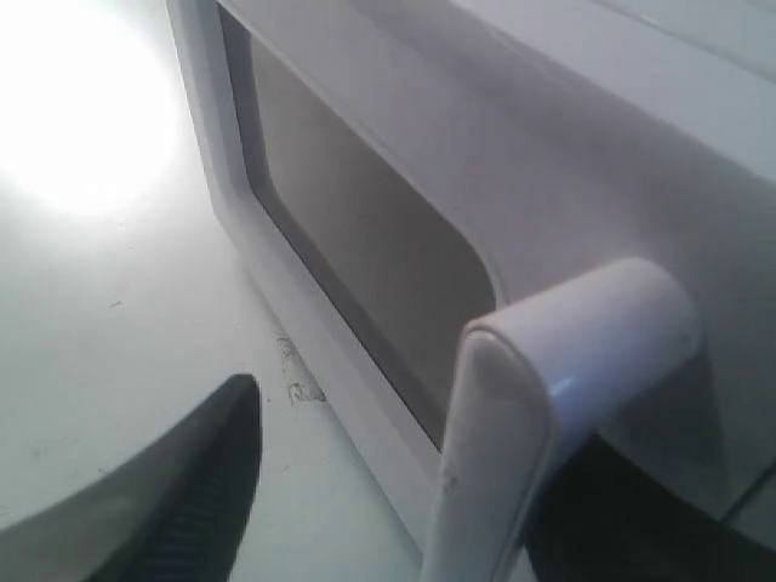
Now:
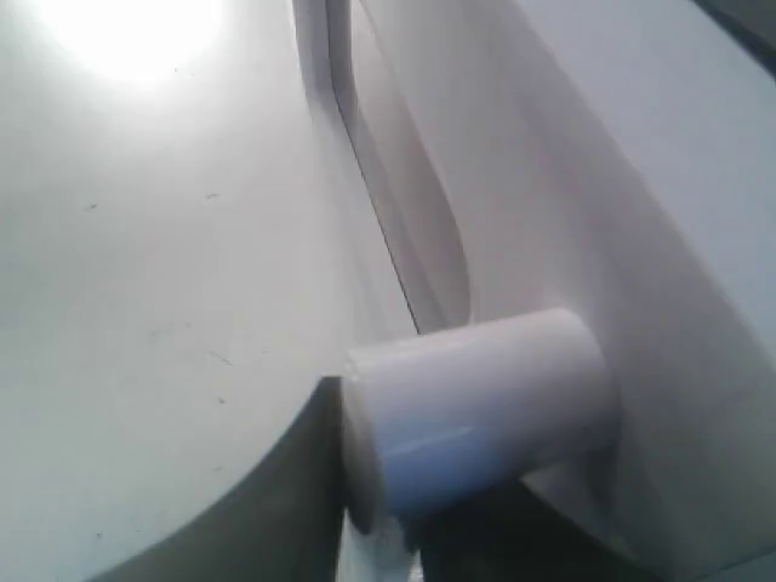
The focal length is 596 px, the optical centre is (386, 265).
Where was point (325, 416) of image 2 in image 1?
on the gripper
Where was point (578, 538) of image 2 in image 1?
on the gripper
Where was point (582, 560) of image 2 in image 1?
on the gripper
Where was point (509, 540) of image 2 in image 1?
on the gripper
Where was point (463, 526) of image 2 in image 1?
on the gripper
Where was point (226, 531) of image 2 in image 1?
on the gripper
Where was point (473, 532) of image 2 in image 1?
on the gripper
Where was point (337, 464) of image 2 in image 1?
on the gripper
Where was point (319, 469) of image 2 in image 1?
on the gripper
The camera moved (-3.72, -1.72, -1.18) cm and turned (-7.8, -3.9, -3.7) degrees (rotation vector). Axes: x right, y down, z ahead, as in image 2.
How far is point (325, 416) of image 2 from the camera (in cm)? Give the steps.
In image 1: it moves with the camera, so can't triangulate
Depth ≈ 9.7 cm
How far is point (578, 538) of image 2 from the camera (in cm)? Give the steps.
In image 1: it moves with the camera, so can't triangulate
Depth ≈ 6.9 cm
